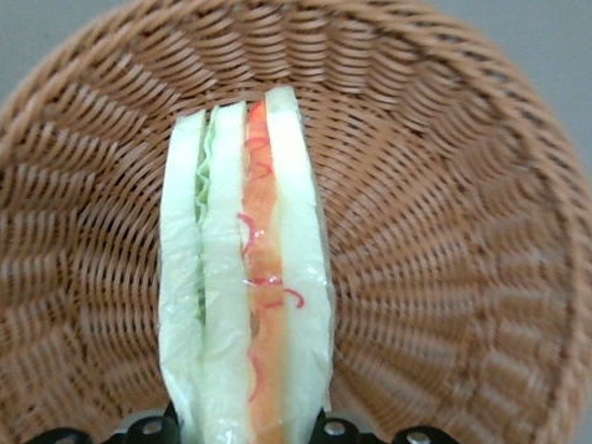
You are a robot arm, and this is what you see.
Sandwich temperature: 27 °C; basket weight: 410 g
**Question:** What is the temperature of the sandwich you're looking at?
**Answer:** The sandwich is at 27 °C.

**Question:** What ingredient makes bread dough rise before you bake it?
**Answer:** Yeast

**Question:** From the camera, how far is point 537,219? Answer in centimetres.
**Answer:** 21.7 cm

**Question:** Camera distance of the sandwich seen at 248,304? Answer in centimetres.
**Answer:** 13.9 cm

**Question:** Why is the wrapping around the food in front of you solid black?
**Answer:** It isn't black; it's clear.

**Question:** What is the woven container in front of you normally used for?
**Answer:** Holding or carrying things

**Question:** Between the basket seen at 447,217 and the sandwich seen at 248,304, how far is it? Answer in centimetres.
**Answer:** 14.4 cm

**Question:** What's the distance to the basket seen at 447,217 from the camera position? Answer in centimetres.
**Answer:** 24.8 cm

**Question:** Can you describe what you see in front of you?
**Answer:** I see a wrapped sandwich with pale bread, a green leafy layer and an orange layer with thin red strips. It is between the dark tips of my gripper, over a round brown woven basket. A plain grey surface shows around the basket.

